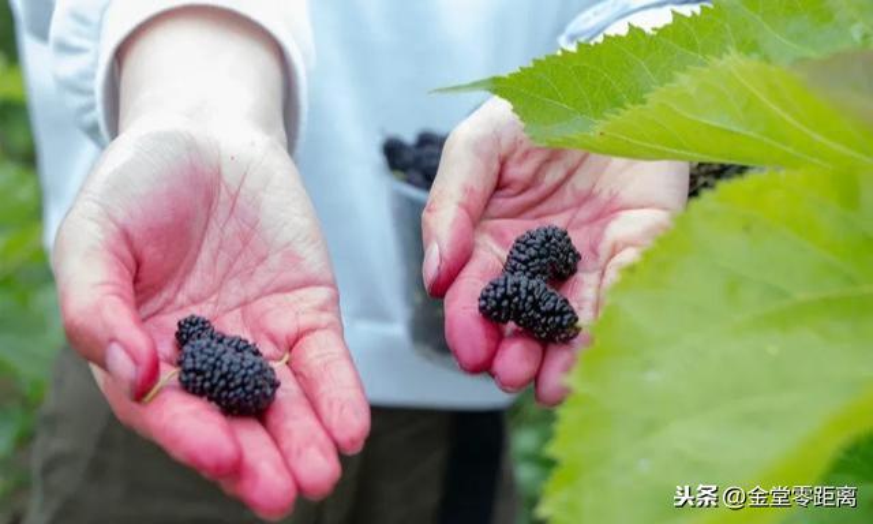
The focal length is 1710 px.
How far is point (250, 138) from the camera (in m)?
0.549
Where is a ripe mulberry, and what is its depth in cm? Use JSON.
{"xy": [227, 375], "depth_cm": 46.9}
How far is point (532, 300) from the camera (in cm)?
50.2
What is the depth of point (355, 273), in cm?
67.5
